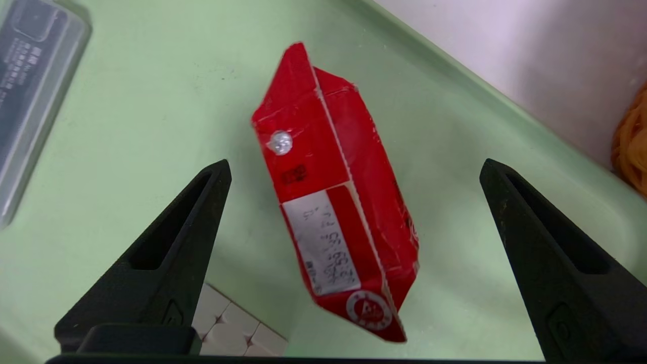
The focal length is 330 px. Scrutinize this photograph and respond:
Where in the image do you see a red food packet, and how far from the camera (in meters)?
(333, 202), 0.079 meters

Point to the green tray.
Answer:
(151, 101)

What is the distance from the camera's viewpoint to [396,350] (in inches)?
6.71

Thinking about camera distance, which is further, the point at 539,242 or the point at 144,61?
the point at 144,61

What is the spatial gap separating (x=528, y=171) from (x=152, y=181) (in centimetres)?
19.6

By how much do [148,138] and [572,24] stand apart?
0.749 ft

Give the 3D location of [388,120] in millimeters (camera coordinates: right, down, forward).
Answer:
(32, -33, 167)

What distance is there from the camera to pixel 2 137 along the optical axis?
167 millimetres

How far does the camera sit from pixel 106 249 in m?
0.18

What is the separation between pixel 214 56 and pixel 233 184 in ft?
0.22

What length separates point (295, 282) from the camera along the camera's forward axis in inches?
6.81

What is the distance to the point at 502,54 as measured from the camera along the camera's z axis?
0.17m

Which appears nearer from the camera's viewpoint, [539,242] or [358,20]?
[539,242]

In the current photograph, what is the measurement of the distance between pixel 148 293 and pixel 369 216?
5.1 centimetres

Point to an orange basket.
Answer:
(632,146)

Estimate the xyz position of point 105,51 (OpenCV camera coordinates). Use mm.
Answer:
(-120, -72, 177)

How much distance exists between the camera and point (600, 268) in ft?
0.24

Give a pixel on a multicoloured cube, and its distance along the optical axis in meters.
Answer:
(232, 334), 0.152 meters

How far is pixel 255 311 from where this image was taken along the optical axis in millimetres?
175

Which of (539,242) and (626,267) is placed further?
(626,267)

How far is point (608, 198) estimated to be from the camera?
0.516ft
